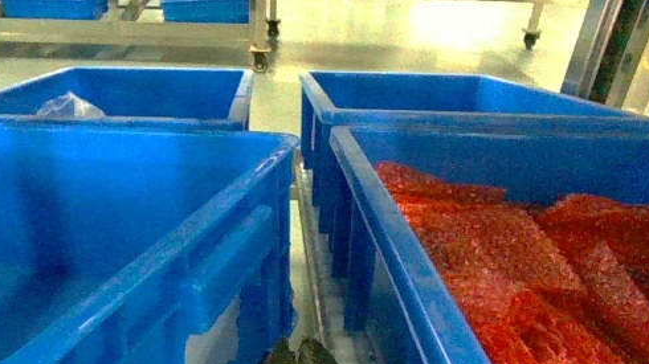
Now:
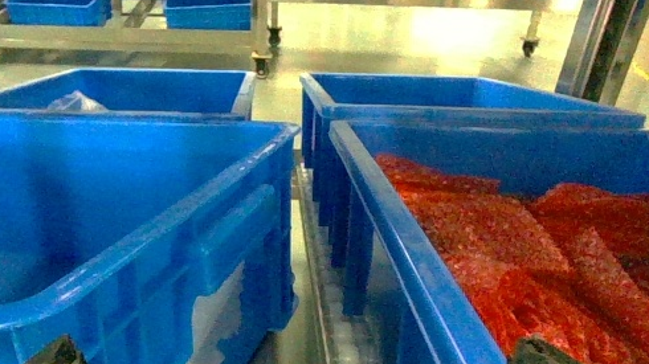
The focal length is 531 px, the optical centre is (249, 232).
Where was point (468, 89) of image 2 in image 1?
[471, 89]
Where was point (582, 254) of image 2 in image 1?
[593, 271]
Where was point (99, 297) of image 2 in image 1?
[82, 350]
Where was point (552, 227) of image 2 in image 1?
[562, 239]
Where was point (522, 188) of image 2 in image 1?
[529, 196]
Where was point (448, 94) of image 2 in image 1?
[450, 93]
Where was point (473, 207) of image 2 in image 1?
[479, 219]
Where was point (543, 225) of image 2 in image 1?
[553, 239]
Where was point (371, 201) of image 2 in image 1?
[375, 224]
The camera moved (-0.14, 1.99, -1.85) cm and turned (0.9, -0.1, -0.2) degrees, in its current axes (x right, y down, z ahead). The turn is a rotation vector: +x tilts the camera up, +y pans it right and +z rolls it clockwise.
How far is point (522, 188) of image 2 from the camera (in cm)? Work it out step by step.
Match in image 1: (529, 196)
Lens distortion: small
Without the rotation = (529, 196) rotated by (-0.9, 0.1, 0.2) degrees = (530, 205)
Disparity in y = 205 - 188 = 17 px
Pixels from centre = 205 - 232 = -27 px
Depth = (focal length · move down - pixels from centre · move ahead) / disparity = (531 · 1.99 - (-27) · (-1.85)) / 17 = (1056.69 - 49.95) / 17 = 1006.74 / 17 = 59.2 cm
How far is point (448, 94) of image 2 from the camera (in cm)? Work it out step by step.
Match in image 1: (450, 93)
Lens distortion: small
Without the rotation = (450, 93) rotated by (-0.9, 0.1, 0.2) degrees = (451, 102)
Disparity in y = 102 - 94 = 8 px, too small to triangulate
Estimated depth ≈ 101.2 cm
